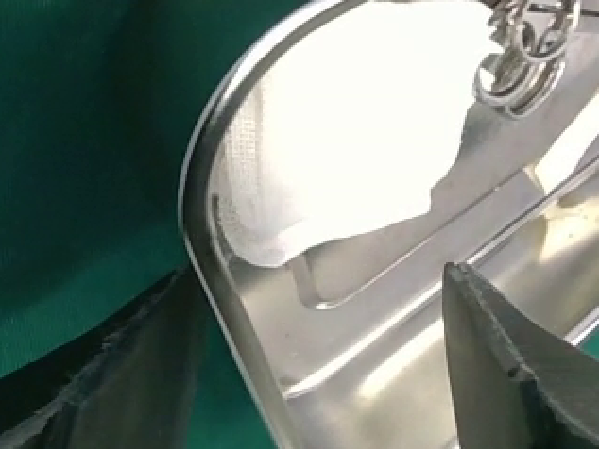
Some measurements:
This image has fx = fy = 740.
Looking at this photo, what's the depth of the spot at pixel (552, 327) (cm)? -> 24.2 cm.
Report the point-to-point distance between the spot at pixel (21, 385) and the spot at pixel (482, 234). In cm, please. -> 18.4 cm.
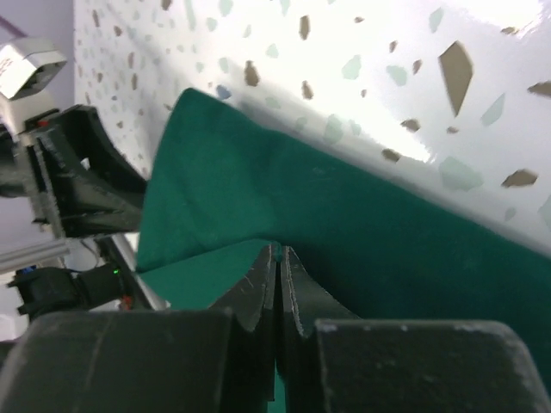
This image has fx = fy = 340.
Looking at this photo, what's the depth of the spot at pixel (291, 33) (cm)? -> 21.9 cm.
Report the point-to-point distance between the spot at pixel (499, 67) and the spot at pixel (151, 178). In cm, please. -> 22.1 cm.
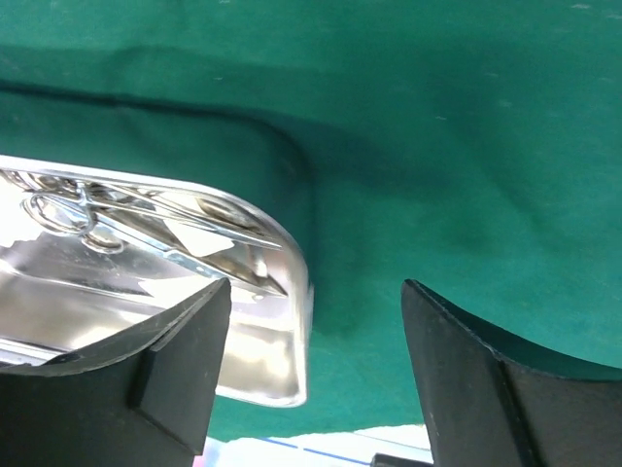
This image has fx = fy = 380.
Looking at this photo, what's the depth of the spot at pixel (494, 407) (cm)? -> 7.1 cm.
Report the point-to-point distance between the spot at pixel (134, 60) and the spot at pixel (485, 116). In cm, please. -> 11.2 cm.
